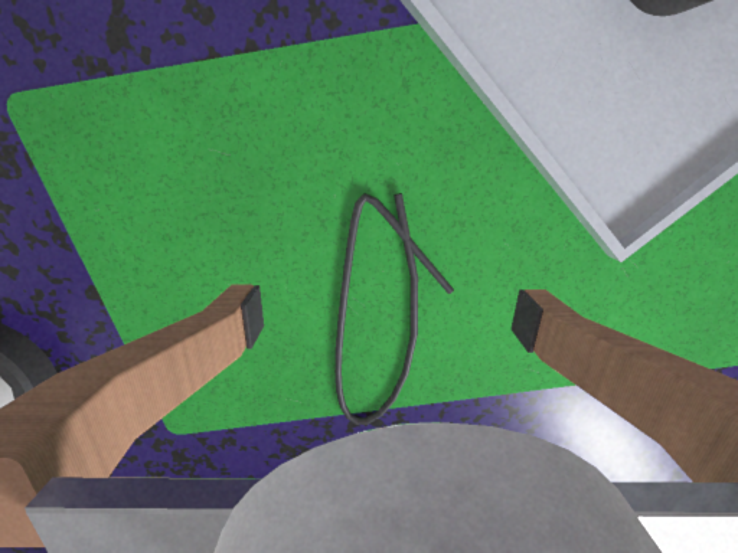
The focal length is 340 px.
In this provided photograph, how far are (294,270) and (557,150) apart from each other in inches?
6.43

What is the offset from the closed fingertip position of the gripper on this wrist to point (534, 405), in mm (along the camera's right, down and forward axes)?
(117, 85, 125)

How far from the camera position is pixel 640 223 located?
0.658 ft

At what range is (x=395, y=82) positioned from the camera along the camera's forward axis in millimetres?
173

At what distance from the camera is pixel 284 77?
0.17 metres

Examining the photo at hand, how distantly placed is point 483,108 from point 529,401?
0.21 m

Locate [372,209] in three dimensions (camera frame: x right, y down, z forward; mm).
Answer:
(2, -39, 198)

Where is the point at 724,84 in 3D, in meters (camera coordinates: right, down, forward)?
(0.180, -0.098, 0.173)

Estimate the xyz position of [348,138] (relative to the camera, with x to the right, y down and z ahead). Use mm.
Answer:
(-11, -74, 183)

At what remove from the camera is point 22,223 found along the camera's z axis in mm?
199

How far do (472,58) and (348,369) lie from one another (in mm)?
197

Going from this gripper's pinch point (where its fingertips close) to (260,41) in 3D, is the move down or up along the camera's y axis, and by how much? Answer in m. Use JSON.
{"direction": "up", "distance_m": 0.127}

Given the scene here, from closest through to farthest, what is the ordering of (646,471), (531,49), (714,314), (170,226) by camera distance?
(531,49), (170,226), (714,314), (646,471)

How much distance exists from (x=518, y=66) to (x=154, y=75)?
181 millimetres

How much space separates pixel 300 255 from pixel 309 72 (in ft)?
0.32

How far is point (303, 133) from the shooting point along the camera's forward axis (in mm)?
182

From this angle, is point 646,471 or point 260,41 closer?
point 260,41

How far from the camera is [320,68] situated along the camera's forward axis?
0.17 metres

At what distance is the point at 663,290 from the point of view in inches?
8.71

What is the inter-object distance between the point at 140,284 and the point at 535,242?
0.807 feet

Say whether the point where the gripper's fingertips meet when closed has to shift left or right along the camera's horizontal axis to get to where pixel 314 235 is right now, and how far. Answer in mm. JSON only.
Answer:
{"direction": "left", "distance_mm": 40}

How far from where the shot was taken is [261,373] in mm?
242

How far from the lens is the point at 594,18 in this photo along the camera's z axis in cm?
16.1

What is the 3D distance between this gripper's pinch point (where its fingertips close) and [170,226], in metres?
0.15

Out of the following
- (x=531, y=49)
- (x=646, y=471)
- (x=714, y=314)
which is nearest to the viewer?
(x=531, y=49)

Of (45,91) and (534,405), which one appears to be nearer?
(45,91)

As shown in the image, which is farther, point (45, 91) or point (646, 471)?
point (646, 471)
